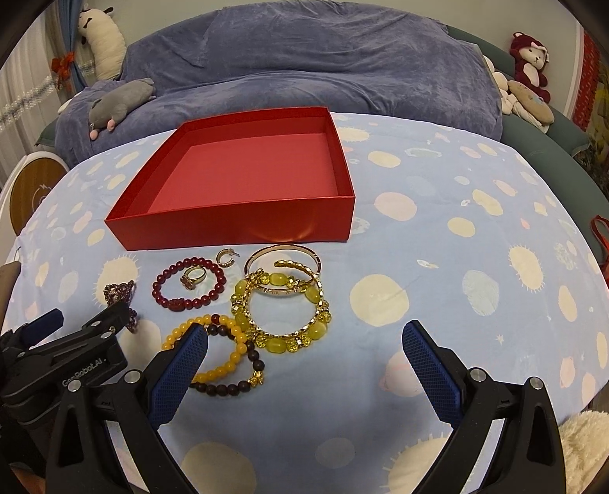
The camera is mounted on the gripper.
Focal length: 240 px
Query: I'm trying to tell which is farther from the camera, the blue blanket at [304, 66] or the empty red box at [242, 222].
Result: The blue blanket.
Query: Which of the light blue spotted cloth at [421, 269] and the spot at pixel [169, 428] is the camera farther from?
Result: The light blue spotted cloth at [421, 269].
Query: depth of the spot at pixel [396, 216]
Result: 23.4 centimeters.
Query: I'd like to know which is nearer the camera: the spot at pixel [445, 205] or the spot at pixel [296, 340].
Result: The spot at pixel [296, 340].
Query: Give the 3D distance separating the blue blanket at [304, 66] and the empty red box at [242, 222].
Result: 115.4 centimeters.
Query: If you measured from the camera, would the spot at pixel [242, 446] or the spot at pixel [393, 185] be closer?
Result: The spot at pixel [242, 446].
